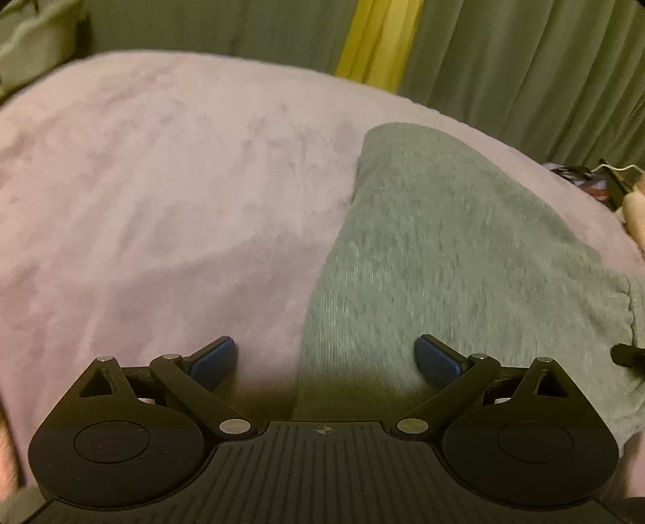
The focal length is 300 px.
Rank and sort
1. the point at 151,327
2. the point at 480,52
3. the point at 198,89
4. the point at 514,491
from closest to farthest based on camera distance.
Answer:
the point at 514,491 < the point at 151,327 < the point at 198,89 < the point at 480,52

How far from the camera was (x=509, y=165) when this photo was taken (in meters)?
0.376

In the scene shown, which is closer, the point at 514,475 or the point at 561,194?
the point at 514,475

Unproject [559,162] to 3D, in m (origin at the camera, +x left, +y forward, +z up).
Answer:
(-1.107, 1.027, 0.490)

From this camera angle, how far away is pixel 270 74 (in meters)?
0.365

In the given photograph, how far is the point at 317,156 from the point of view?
0.264m

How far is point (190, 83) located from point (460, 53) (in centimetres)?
92.1

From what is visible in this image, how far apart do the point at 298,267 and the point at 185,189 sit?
0.365ft

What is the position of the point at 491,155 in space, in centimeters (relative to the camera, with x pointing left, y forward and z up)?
(-25.3, 37.9, 16.7)

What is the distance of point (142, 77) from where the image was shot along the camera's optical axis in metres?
0.314

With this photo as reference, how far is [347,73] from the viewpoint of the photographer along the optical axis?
901 millimetres

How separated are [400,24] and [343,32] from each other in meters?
0.197

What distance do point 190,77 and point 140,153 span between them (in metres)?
0.188

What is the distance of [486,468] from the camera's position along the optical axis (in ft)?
0.138

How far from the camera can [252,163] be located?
0.241 metres

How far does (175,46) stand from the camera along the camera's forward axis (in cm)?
86.1

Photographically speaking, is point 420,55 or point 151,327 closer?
point 151,327

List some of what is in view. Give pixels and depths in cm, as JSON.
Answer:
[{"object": "pink plush bed cover", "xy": [161, 194], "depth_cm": 20.4}, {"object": "yellow strip", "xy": [375, 40], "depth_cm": 78.4}]
